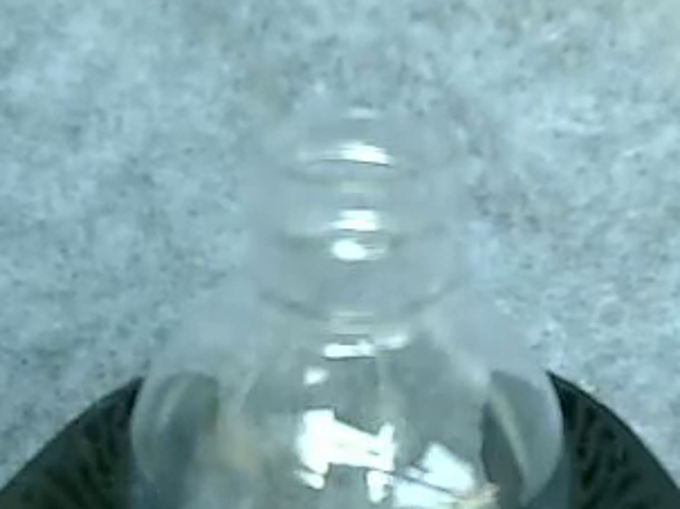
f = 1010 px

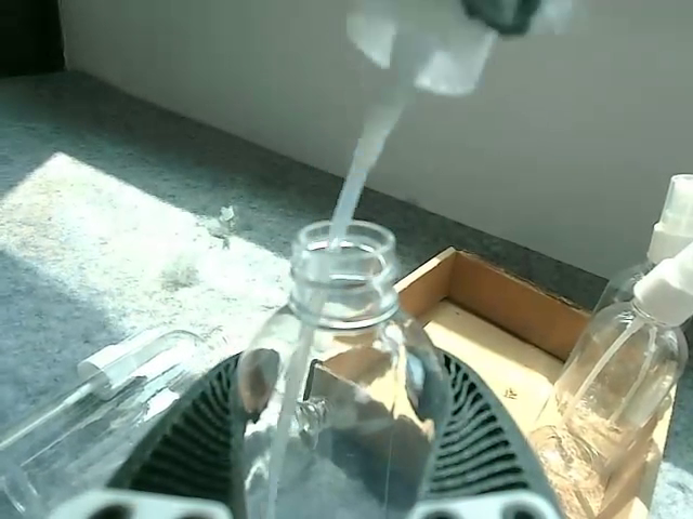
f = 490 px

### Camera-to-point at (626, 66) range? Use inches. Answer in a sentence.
In this image, the depth of the point at (626, 66) is roughly 14.3 in.

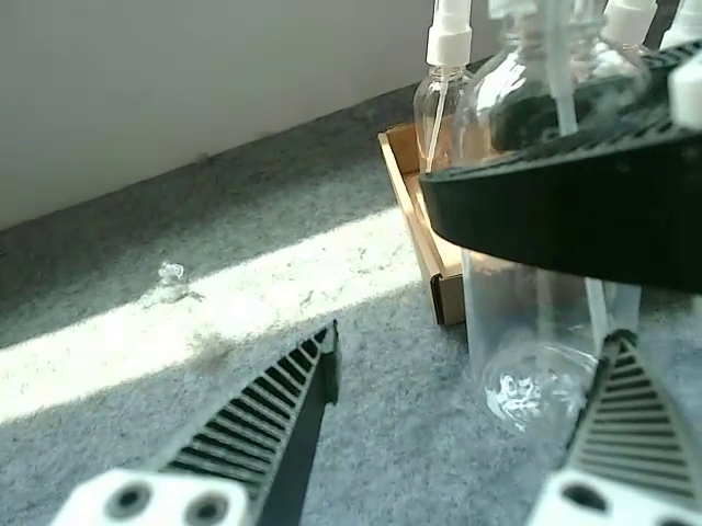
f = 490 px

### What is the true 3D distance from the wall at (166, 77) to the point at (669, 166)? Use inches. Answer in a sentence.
The estimated distance from the point at (669, 166) to the wall at (166, 77) is 17.3 in.

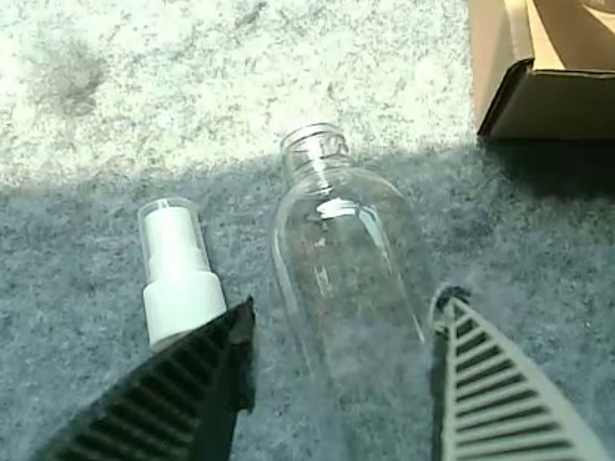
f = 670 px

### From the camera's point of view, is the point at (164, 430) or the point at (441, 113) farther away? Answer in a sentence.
Seen from the camera, of the point at (441, 113) and the point at (164, 430) the further one is the point at (441, 113).

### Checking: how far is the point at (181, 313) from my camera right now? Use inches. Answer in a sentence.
The range from the camera to the point at (181, 313) is 6.9 in.

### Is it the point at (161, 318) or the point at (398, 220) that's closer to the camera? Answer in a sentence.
Of the point at (161, 318) and the point at (398, 220), the camera is closer to the point at (161, 318).

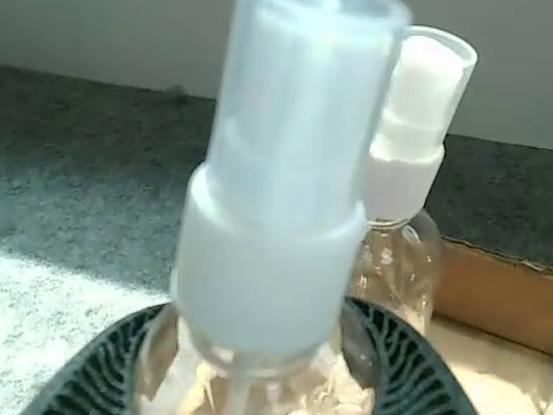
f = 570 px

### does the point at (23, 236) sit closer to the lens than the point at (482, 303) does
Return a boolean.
false

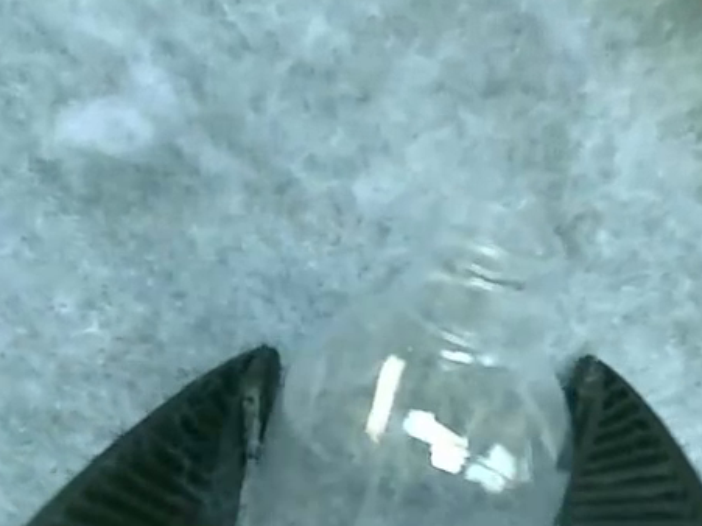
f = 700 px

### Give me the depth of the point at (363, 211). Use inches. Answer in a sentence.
From the viewpoint of this photo, the point at (363, 211) is 4.2 in away.

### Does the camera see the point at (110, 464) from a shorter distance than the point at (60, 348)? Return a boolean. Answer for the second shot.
true

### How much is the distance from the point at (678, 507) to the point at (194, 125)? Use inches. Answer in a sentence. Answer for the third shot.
The distance of the point at (678, 507) from the point at (194, 125) is about 18.4 in.

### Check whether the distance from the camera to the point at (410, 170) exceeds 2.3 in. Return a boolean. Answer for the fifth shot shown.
true

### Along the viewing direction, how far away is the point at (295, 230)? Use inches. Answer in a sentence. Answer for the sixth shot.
The distance between the lens and the point at (295, 230) is 4.3 in.

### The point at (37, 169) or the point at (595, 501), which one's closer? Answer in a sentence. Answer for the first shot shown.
In the comparison between the point at (595, 501) and the point at (37, 169), the closer to the camera is the point at (595, 501).

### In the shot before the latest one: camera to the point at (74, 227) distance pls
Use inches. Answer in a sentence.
The photo places the point at (74, 227) at a depth of 11.8 in.

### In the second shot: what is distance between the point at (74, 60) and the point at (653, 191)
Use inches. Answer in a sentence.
The point at (653, 191) lies at a distance from the point at (74, 60) of about 27.5 in.

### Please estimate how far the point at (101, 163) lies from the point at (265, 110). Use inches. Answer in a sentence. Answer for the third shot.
Between the point at (101, 163) and the point at (265, 110), the distance is 6.3 in.

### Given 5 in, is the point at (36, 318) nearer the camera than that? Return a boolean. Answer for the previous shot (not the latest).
false

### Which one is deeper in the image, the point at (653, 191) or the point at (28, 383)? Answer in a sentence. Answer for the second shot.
Comparing the point at (28, 383) with the point at (653, 191), the object at greater depth is the point at (653, 191).

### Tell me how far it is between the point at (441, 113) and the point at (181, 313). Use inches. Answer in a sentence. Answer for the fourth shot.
The actual distance between the point at (441, 113) and the point at (181, 313) is close to 4.2 in.

